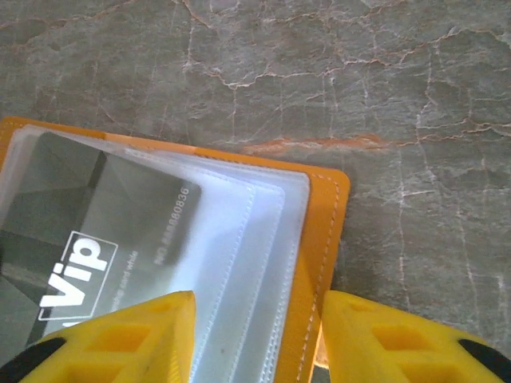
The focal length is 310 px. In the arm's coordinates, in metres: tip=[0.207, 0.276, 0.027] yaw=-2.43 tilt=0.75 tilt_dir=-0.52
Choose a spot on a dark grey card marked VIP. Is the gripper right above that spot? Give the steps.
Dark grey card marked VIP: pixel (88, 239)
Spot straight below the gripper: (266, 303)
Gap right in the picture ≈ -0.064 m
Gap up in the picture ≈ 0.021 m
Picture right, in the arm's axes = (cos(yaw), sin(yaw)) = (cos(-2.43), sin(-2.43)) = (-0.757, -0.653)
Picture up, in the arm's axes = (-sin(yaw), cos(yaw)) = (0.653, -0.757)
Move = gap right × picture right + gap up × picture up = -0.064 × (-0.757, -0.653) + 0.021 × (0.653, -0.757) = (0.062, 0.026) m
New position = tip + move = (0.207, 0.276) + (0.062, 0.026) = (0.269, 0.302) m
Length of the move = √(0.062² + 0.026²) = 0.067 m
Lined up (within 0.02 m)? 0.067 ≥ 0.02, so no
